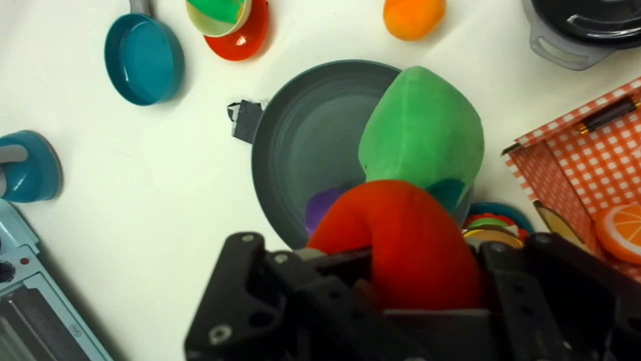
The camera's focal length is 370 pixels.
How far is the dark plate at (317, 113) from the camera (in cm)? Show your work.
True span ≈ 22.4 cm
Edge pixels: (282, 239), (341, 61)
Span in pixels = √((341 − 282)² + (239 − 61)²) = 188 px
Depth = focal length × true span / span in pixels = 370 × 22.4 / 188 = 44.1 cm
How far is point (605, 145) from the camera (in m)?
0.34
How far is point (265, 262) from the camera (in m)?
0.12
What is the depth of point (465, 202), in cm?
37.3
